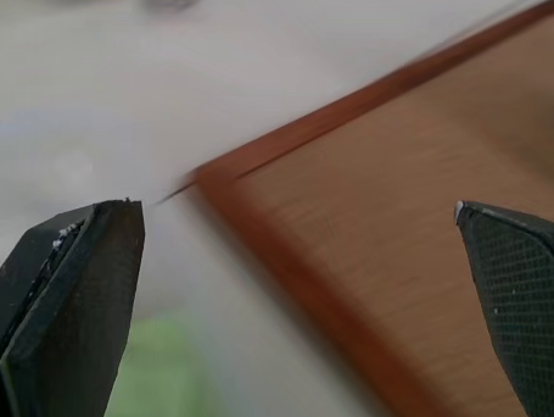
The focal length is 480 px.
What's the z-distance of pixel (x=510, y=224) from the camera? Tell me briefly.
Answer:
The camera is 8.6 cm from pixel (x=510, y=224).
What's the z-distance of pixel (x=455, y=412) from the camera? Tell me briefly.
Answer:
The camera is 18.8 cm from pixel (x=455, y=412).
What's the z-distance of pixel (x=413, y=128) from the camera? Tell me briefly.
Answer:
The camera is 29.5 cm from pixel (x=413, y=128).
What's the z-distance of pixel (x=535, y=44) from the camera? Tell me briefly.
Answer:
The camera is 37.5 cm from pixel (x=535, y=44).
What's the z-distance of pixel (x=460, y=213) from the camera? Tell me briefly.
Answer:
The camera is 10.4 cm from pixel (x=460, y=213).
